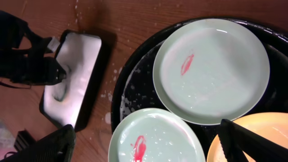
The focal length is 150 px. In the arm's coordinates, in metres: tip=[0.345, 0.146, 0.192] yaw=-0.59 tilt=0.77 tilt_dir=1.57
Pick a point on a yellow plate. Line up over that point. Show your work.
Yellow plate: at (265, 123)
Going straight down, the gripper lands at: (193, 118)
Error right in the picture ≈ 0.101 m
Error up in the picture ≈ -0.003 m
Picture right, in the arm's axes = (cos(yaw), sin(yaw)) = (cos(-0.59), sin(-0.59)) = (0.831, -0.556)
Picture up, in the arm's axes = (-sin(yaw), cos(yaw)) = (0.556, 0.831)
Move = error right * picture right + error up * picture up = 0.101 * (0.831, -0.556) + (-0.003) * (0.556, 0.831) = (0.082, -0.059) m
Goal = tip + move = (0.345, 0.146) + (0.082, -0.059) = (0.427, 0.087) m
Length of the move = sqrt(0.082^2 + (-0.059)^2) = 0.101 m
Lined up to begin with (within 0.02 m)? 0.101 >= 0.02, so no
